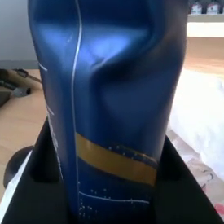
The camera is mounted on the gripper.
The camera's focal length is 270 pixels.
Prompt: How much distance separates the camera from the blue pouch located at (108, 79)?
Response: The depth is 2.0 inches.

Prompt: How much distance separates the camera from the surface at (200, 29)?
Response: The depth is 14.7 inches.

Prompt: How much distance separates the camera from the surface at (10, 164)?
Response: The depth is 13.0 inches.

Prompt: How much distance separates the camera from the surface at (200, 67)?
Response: The depth is 18.7 inches.

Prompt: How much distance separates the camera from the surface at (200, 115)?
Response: The depth is 12.4 inches.

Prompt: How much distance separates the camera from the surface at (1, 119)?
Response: The depth is 19.7 inches.

